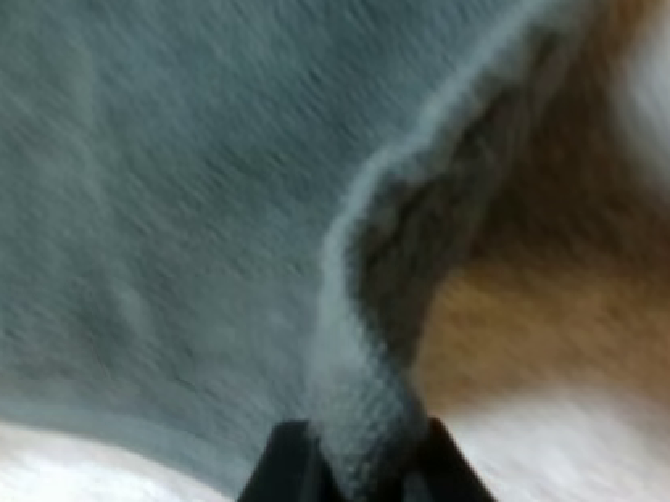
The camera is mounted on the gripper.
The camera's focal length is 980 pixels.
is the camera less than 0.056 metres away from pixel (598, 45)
no
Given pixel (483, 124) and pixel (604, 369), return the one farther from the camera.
pixel (604, 369)
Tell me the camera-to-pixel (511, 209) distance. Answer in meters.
~0.129 metres
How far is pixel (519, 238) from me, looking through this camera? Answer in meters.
~0.130 metres
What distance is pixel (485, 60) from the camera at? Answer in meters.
~0.120 metres
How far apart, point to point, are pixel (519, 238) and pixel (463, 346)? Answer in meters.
~0.019 metres
